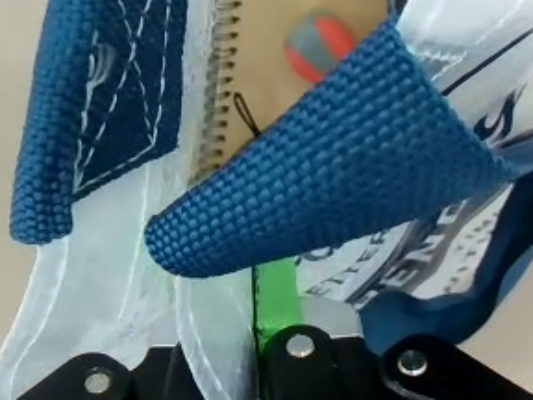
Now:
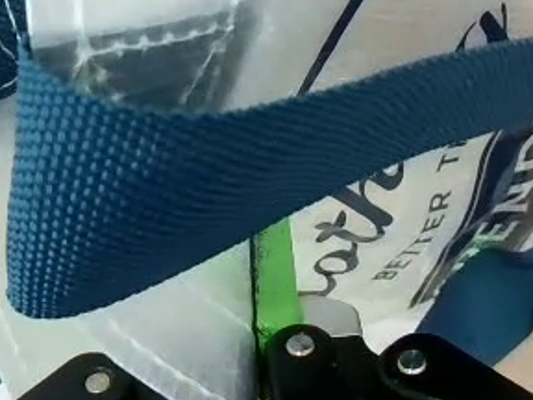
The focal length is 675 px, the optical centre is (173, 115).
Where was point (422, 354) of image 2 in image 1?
on the gripper
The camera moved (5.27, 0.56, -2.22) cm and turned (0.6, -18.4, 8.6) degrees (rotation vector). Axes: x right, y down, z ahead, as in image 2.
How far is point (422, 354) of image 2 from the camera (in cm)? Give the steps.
In image 1: it moves with the camera, so can't triangulate
Depth ~ 9.8 cm
